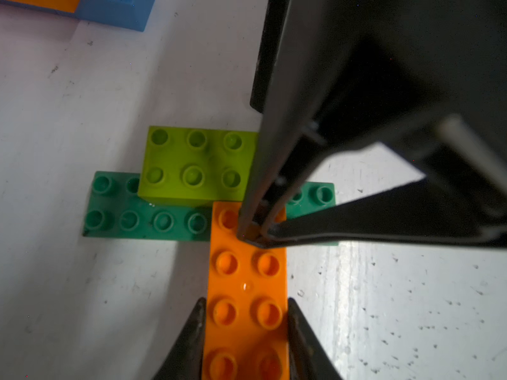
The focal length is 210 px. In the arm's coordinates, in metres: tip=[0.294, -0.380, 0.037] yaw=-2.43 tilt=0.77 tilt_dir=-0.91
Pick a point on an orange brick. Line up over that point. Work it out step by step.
Orange brick: at (247, 263)
Where the gripper would land: (245, 306)
Offset right in the picture ≈ 0.000 m
Offset up in the picture ≈ 0.017 m
Picture right, in the arm's axes = (cos(yaw), sin(yaw)) = (cos(-2.43), sin(-2.43)) = (-0.757, -0.653)
Picture up, in the arm's axes = (-sin(yaw), cos(yaw)) = (0.653, -0.757)
Move = offset right * picture right + offset up * picture up = 0.000 * (-0.757, -0.653) + 0.017 * (0.653, -0.757) = (0.011, -0.013) m
Target = tip + move = (0.294, -0.380) + (0.011, -0.013) = (0.305, -0.393) m
Distance to move = sqrt(0.011^2 + (-0.013)^2) = 0.017 m
Lined up before moving (within 0.02 m)? 0.017 < 0.02, so yes
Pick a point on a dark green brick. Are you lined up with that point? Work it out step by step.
Dark green brick: at (147, 223)
Where the gripper would land: (245, 306)
Offset right in the picture ≈ -0.049 m
Offset up in the picture ≈ 0.035 m
Picture right, in the arm's axes = (cos(yaw), sin(yaw)) = (cos(-2.43), sin(-2.43)) = (-0.757, -0.653)
Picture up, in the arm's axes = (-sin(yaw), cos(yaw)) = (0.653, -0.757)
Move = offset right * picture right + offset up * picture up = -0.049 * (-0.757, -0.653) + 0.035 * (0.653, -0.757) = (0.060, 0.006) m
Target = tip + move = (0.294, -0.380) + (0.060, 0.006) = (0.354, -0.374) m
Distance to move = sqrt(0.060^2 + 0.006^2) = 0.060 m
Lined up (within 0.02 m)? 0.060 >= 0.02, so no
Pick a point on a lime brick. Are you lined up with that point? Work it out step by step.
Lime brick: at (192, 160)
Where the gripper would land: (245, 306)
Offset right in the picture ≈ -0.024 m
Offset up in the picture ≈ 0.059 m
Picture right, in the arm's axes = (cos(yaw), sin(yaw)) = (cos(-2.43), sin(-2.43)) = (-0.757, -0.653)
Picture up, in the arm's axes = (-sin(yaw), cos(yaw)) = (0.653, -0.757)
Move = offset right * picture right + offset up * picture up = -0.024 * (-0.757, -0.653) + 0.059 * (0.653, -0.757) = (0.057, -0.029) m
Target = tip + move = (0.294, -0.380) + (0.057, -0.029) = (0.351, -0.409) m
Distance to move = sqrt(0.057^2 + (-0.029)^2) = 0.064 m
Lined up (within 0.02 m)? 0.064 >= 0.02, so no
